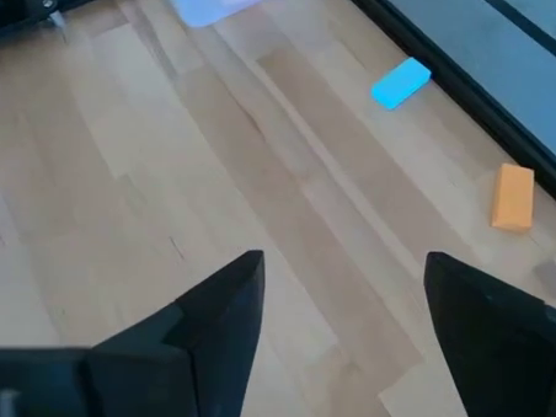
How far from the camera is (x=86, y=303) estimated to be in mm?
340

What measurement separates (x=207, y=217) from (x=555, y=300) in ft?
1.013

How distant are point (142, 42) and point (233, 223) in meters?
0.252

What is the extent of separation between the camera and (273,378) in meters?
0.307

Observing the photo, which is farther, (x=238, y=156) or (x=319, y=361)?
(x=238, y=156)

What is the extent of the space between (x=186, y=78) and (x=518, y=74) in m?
1.439

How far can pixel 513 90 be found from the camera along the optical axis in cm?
138.9

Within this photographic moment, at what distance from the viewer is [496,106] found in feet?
1.264

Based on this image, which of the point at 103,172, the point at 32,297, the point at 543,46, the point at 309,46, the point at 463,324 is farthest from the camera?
the point at 543,46

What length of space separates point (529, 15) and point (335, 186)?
5.601ft

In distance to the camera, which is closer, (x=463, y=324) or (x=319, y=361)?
(x=463, y=324)

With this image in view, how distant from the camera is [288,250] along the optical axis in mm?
351

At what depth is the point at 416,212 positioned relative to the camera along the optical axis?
36.0 centimetres

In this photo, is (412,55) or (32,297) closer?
(32,297)

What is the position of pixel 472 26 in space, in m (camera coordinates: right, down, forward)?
(0.777, -0.726, 1.538)

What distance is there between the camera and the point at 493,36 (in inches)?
59.56

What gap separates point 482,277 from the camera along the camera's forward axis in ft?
0.291

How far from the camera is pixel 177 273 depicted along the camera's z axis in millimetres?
347

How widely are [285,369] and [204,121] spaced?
251 millimetres

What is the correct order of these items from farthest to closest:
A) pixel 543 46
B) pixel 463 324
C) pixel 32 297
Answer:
pixel 543 46, pixel 32 297, pixel 463 324

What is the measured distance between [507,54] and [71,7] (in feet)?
5.016

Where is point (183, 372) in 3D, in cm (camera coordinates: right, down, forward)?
(-1.4, 2.5, 6.1)

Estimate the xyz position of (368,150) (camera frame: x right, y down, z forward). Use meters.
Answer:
(0.090, -0.057, 0.390)
